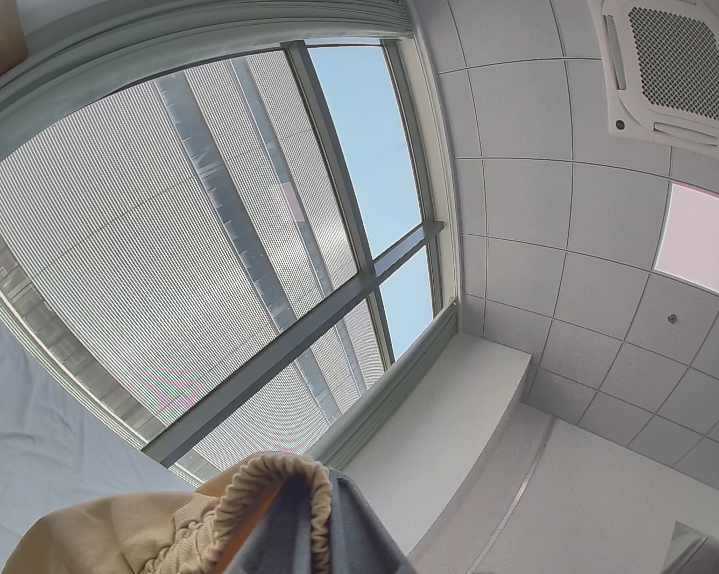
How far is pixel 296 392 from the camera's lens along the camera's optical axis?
5.129 ft

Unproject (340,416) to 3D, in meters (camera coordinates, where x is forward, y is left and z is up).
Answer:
(1.839, 0.114, -0.912)

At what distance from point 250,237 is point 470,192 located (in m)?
1.676

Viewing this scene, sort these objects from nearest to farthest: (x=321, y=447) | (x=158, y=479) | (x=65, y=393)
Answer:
(x=65, y=393), (x=158, y=479), (x=321, y=447)

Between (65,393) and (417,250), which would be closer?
(65,393)

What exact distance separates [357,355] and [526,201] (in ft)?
5.346

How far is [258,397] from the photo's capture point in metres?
1.351

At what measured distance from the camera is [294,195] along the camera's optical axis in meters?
1.431

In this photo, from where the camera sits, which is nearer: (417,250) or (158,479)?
(158,479)

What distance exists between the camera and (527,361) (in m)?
2.394

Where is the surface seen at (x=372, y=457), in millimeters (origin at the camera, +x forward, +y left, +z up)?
(1890, -132, -1289)

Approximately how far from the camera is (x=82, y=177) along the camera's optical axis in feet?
2.182

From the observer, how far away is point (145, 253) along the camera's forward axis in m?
0.906

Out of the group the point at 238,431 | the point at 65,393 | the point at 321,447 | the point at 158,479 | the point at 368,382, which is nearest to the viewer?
the point at 65,393

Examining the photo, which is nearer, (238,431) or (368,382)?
(238,431)

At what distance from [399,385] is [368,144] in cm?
179.1

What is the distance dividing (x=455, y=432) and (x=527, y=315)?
1173 mm

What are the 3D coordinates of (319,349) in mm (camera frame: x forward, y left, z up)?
(1663, 238, -378)

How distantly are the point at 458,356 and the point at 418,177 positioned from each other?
1.667 meters

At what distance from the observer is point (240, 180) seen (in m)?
1.177

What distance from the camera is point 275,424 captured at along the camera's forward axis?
1.474 m

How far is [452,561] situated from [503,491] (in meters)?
0.772

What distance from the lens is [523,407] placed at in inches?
105.43
